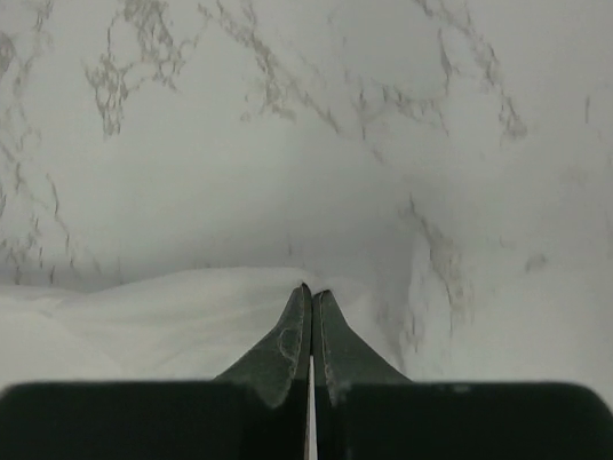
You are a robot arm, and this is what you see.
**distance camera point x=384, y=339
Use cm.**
24.4 centimeters.

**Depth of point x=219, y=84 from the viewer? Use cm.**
26.9 centimeters.

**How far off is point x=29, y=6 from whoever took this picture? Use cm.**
29.6 centimeters.

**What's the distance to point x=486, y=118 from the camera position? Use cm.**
24.1 centimeters.

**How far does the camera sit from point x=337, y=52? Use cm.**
25.7 centimeters.

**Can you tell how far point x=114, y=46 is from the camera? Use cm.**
28.3 centimeters.

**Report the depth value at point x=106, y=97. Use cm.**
28.2 centimeters.

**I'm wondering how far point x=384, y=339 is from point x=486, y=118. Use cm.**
13.3 centimeters.

